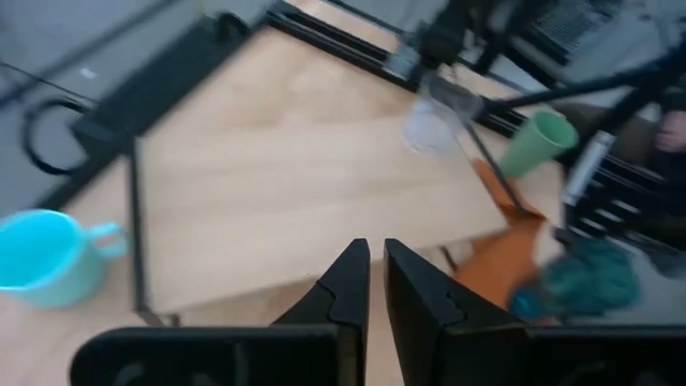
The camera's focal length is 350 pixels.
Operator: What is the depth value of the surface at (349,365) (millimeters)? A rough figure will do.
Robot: roughly 43 mm
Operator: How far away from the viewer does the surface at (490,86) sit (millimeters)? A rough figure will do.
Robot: roughly 839 mm
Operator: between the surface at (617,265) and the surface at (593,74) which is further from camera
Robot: the surface at (593,74)
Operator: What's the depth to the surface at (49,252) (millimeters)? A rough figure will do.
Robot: roughly 396 mm
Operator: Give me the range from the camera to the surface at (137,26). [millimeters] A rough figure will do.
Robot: roughly 1877 mm
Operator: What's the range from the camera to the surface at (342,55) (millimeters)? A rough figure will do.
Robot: roughly 766 mm
